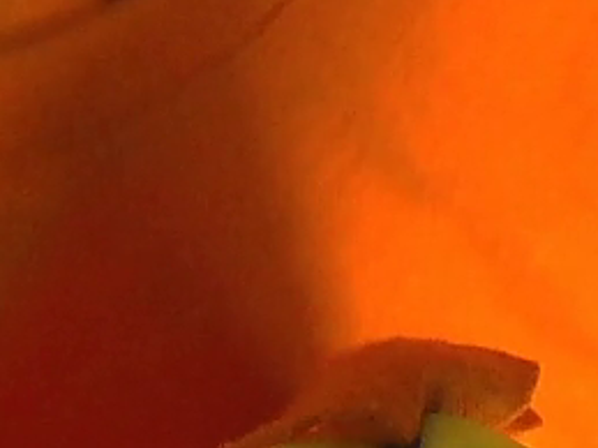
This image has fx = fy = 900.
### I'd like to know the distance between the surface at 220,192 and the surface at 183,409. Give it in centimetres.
4.6 centimetres

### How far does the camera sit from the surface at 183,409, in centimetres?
18.1 centimetres

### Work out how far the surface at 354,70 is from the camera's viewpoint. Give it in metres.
0.160 metres

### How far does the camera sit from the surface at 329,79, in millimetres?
160 millimetres

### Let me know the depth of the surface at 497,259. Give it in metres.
0.186 metres

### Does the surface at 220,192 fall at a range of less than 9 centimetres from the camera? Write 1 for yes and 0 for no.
0

